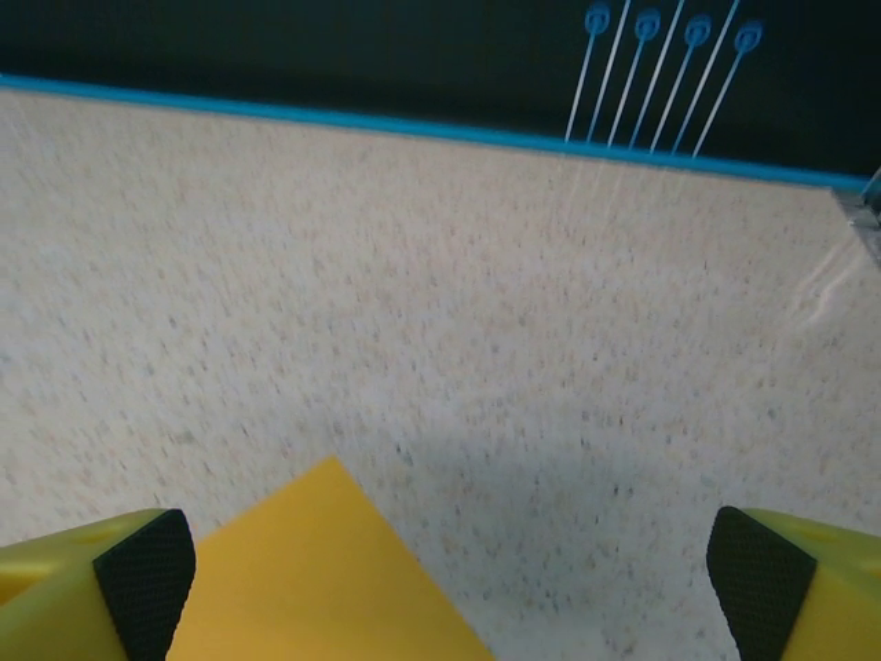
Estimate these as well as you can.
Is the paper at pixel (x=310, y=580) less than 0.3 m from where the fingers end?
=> Yes.
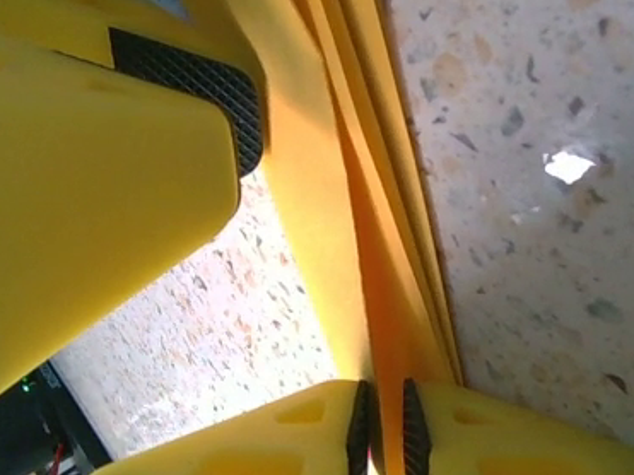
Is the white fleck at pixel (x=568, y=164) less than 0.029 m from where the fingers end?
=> No.
